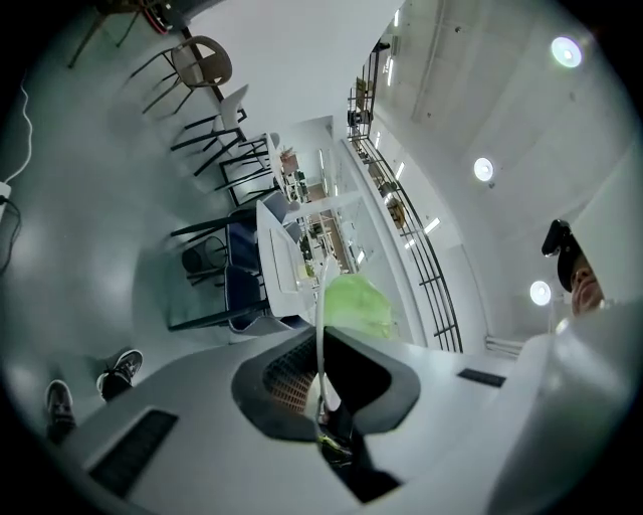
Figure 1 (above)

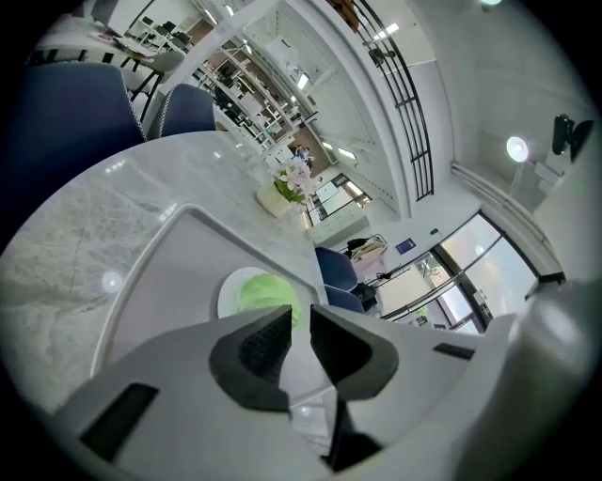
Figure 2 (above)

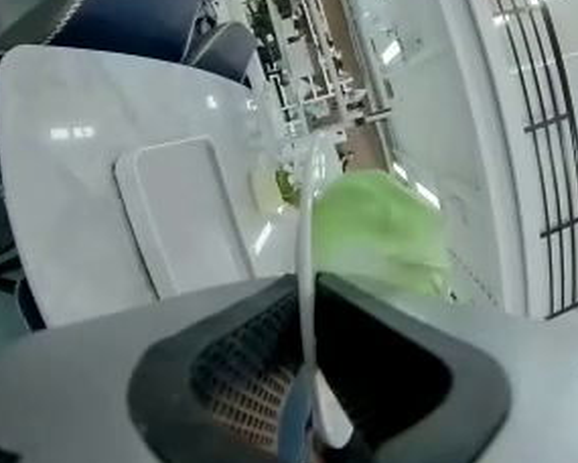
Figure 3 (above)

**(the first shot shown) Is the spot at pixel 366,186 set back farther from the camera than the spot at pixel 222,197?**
yes

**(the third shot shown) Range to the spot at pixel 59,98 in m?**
around 0.27m

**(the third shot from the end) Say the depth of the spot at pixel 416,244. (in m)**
around 3.38m

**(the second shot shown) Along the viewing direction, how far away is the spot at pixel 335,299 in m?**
around 0.54m

